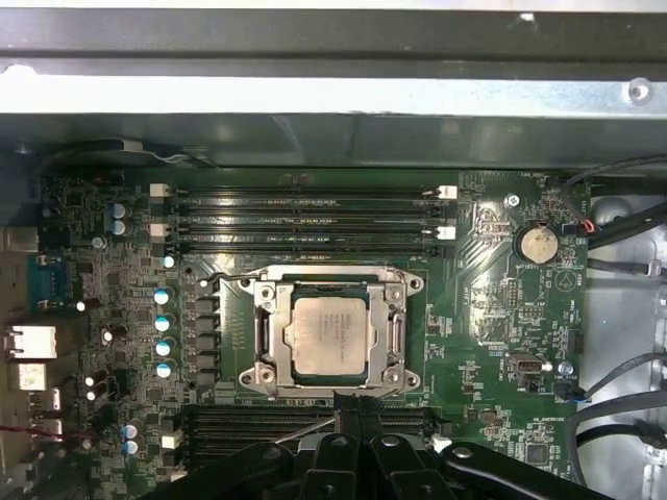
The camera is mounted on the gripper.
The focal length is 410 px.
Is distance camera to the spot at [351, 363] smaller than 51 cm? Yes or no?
Yes.
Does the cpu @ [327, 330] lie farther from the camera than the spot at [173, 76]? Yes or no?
Yes.
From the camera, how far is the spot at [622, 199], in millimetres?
243 mm.
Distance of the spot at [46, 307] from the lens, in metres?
0.229 m.
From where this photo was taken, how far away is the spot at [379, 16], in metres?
0.074 m.
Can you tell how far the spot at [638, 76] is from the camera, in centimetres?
7.7 cm.
